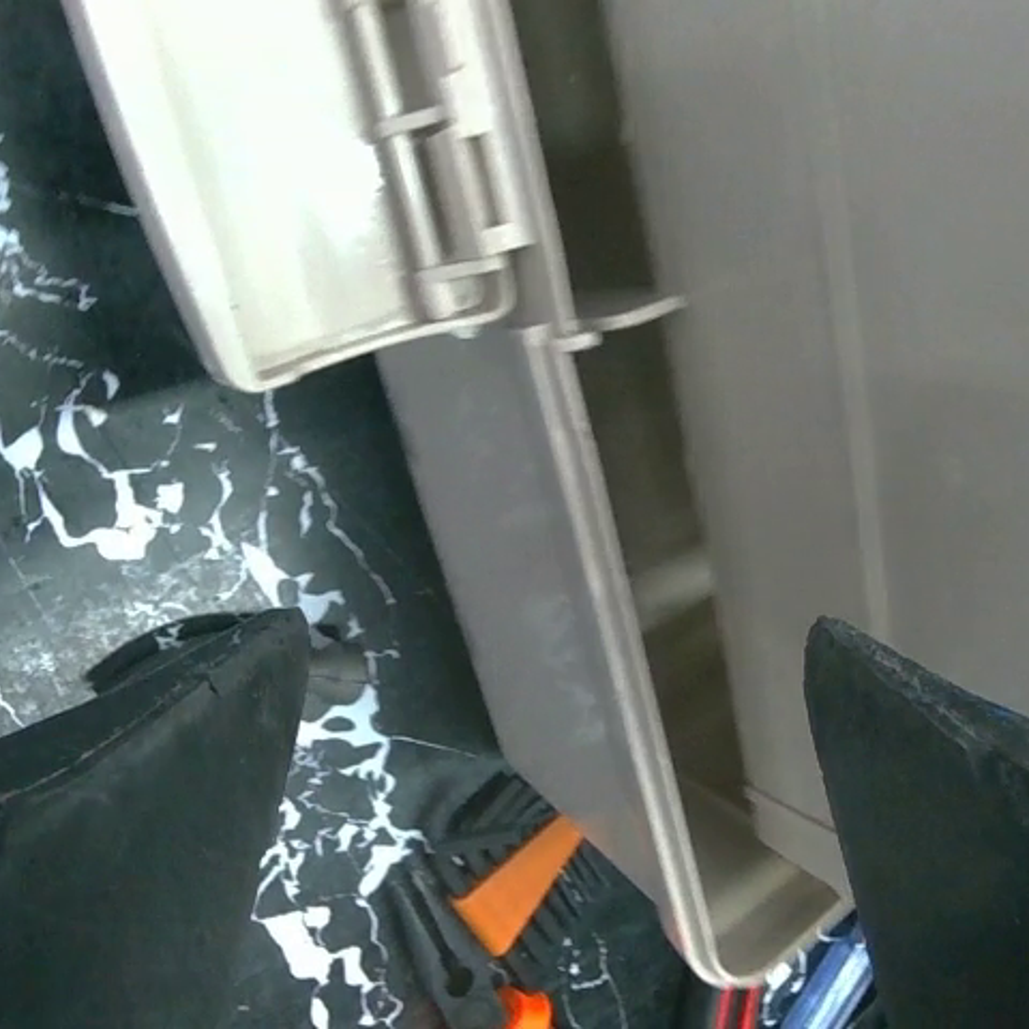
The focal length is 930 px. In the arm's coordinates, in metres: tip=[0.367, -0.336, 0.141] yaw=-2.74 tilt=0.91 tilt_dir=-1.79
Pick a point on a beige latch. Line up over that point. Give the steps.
Beige latch: pixel (318, 196)
Spot straight below the gripper: (278, 521)
Error right in the picture ≈ -0.026 m (measured in the arm's xy plane; from this camera angle, the point appears right of the landing spot)
Error up in the picture ≈ 0.069 m
Picture right, in the arm's axes = (cos(yaw), sin(yaw)) = (cos(-2.74), sin(-2.74)) = (-0.920, -0.391)
Picture up, in the arm's axes = (-sin(yaw), cos(yaw)) = (0.391, -0.920)
Move = error right × picture right + error up × picture up = -0.026 × (-0.920, -0.391) + 0.069 × (0.391, -0.920) = (0.051, -0.053) m
Goal = tip + move = (0.367, -0.336) + (0.051, -0.053) = (0.418, -0.389) m
Length of the move = √(0.051² + (-0.053)²) = 0.074 m
Lined up to begin with (within 0.02 m)? 0.074 ≥ 0.02, so no
